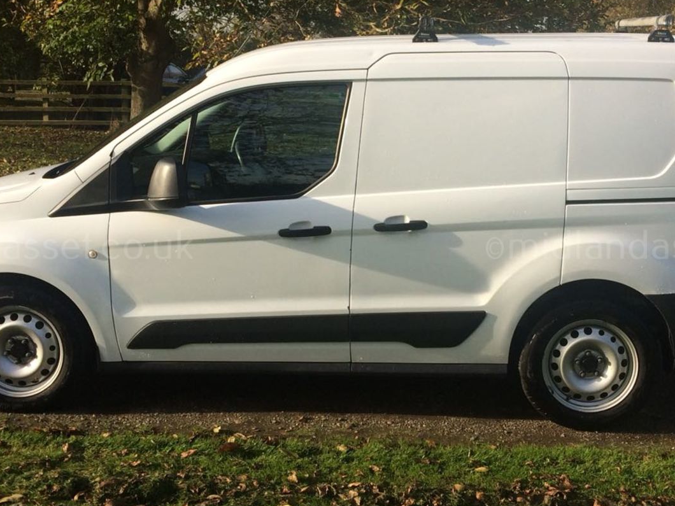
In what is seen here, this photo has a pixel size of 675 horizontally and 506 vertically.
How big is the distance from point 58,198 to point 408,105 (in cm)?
209

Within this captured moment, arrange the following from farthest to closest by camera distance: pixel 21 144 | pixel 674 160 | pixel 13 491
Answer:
pixel 21 144 > pixel 674 160 > pixel 13 491

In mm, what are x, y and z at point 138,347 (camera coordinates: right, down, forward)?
(-1134, 541, 5967)

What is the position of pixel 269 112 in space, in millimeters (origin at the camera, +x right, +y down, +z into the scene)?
(-389, -810, 5908)

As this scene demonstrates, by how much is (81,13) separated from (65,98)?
436 inches

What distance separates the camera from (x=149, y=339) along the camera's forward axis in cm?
595

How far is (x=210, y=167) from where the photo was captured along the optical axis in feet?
19.5

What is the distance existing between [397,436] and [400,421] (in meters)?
0.29

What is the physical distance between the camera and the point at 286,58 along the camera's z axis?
5.98 metres

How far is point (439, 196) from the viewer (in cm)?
570

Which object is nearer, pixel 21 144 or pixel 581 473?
pixel 581 473

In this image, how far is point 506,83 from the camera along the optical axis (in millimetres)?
5720

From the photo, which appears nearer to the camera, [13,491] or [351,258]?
[13,491]

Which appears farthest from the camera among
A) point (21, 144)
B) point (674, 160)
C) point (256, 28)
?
point (21, 144)

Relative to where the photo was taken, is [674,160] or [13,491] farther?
[674,160]

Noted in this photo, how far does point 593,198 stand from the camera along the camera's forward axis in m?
5.62

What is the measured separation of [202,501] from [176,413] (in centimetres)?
158

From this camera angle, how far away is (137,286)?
5919mm

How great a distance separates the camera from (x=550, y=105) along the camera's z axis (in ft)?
18.6

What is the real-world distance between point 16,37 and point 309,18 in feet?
61.0

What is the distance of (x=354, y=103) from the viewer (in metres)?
5.82

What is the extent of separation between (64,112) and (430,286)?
77.7 ft

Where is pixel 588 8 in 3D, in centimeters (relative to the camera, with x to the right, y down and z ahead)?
(399, -389, 1586)
